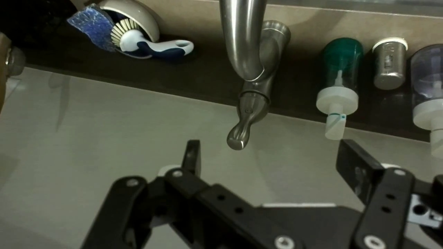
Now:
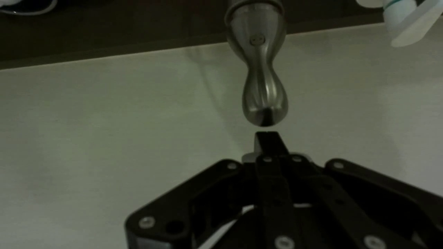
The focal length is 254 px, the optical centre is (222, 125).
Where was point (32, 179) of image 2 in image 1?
[90, 153]
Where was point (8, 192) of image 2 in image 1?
[72, 156]
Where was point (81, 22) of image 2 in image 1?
[161, 70]
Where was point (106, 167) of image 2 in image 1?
[140, 161]
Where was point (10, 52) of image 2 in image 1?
[113, 74]
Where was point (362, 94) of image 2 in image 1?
[317, 166]
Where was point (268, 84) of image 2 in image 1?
[243, 132]
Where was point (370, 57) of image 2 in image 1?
[328, 145]
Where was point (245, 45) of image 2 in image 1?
[242, 111]
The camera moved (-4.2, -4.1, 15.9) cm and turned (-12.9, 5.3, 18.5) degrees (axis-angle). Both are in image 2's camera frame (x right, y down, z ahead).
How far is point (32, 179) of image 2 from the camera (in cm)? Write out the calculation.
In image 1: (90, 153)
Lens distortion: small
Without the rotation = (90, 153) rotated by (12.9, -5.3, -18.5) degrees = (69, 142)
Shift in x = 69 − 32 = 37 px
Pixels from centre = 69 − 222 = -153 px
Depth = (focal length × move right − pixels from centre × move ahead) ÷ shift = (254 × (-4.2) − (-153) × 15.9) ÷ 37 = (-1066.8 − (-2432.7)) ÷ 37 = 1365.9 ÷ 37 = 36.9 cm
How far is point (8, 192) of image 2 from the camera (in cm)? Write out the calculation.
In image 1: (72, 156)
Lens distortion: small
Without the rotation = (72, 156) rotated by (12.9, -5.3, -18.5) degrees = (52, 151)
Shift in x = 52 − 8 = 44 px
Pixels from centre = 52 − 222 = -170 px
Depth = (focal length × move right − pixels from centre × move ahead) ÷ shift = (254 × (-4.2) − (-170) × 15.9) ÷ 44 = (-1066.8 − (-2703)) ÷ 44 = 1636.2 ÷ 44 = 37.2 cm
